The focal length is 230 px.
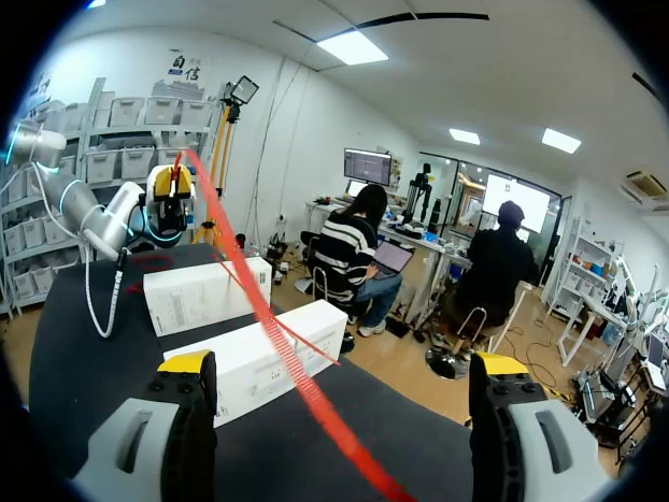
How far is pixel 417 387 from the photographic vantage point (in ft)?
3.912

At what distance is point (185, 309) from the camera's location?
356 millimetres

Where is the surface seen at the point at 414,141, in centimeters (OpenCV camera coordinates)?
(203.3, -284.9, 510.5)

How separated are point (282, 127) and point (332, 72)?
3.832 ft

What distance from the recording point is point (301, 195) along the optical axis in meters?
3.234

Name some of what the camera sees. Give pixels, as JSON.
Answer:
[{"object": "thin red tape", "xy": [275, 336]}]

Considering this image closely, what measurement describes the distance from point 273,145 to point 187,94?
133.7 centimetres

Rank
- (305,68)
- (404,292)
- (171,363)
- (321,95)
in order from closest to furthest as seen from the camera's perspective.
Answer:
(171,363), (404,292), (305,68), (321,95)

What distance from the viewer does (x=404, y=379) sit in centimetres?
125.5

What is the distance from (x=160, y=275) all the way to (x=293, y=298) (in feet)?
5.728

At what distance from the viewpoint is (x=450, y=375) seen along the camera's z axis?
1285 millimetres

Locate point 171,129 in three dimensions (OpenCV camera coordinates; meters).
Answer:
(-1.195, -0.892, 1.155)

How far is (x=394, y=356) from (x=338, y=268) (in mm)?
832

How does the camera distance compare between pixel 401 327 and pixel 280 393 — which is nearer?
pixel 280 393

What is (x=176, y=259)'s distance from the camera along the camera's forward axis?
626 millimetres

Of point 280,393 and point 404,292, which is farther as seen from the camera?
point 404,292

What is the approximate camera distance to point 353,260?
117.5 cm

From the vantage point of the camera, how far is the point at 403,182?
531.7cm
